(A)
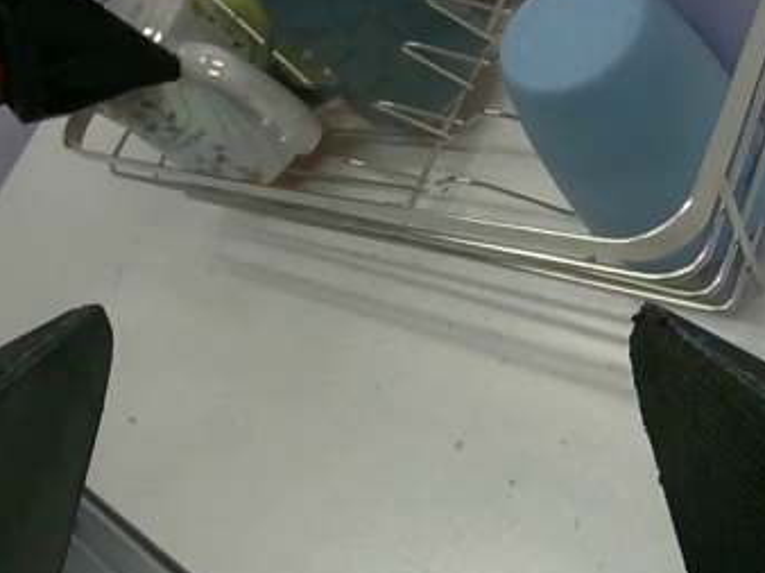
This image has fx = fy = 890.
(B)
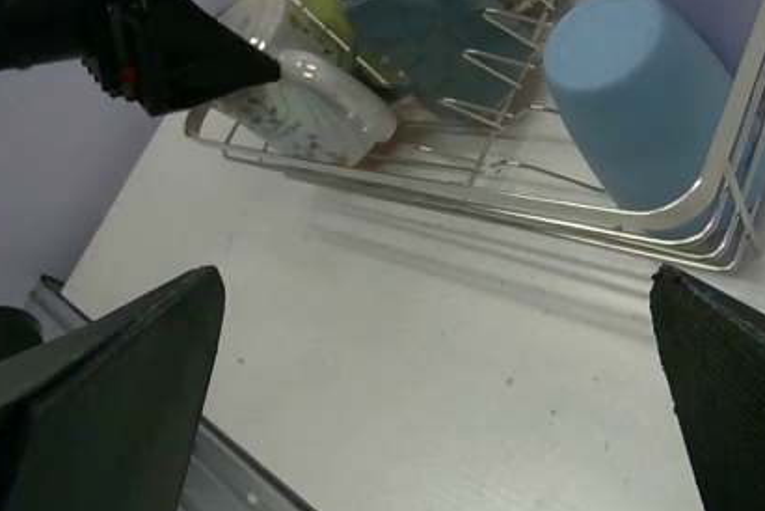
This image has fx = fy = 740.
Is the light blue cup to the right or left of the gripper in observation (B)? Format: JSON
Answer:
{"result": "right"}
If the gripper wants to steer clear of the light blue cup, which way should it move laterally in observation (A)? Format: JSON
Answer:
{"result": "left"}
